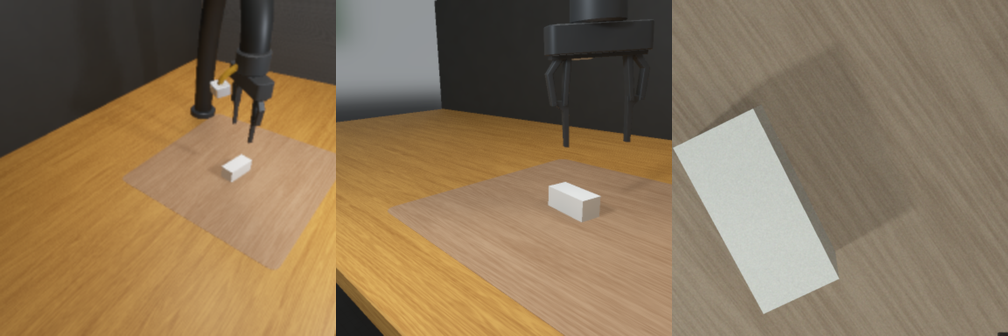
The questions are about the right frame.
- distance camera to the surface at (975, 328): 25.0 cm
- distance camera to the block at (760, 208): 19.8 cm
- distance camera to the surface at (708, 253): 23.5 cm
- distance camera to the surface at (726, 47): 21.8 cm
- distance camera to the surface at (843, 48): 22.2 cm
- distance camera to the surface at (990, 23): 22.4 cm
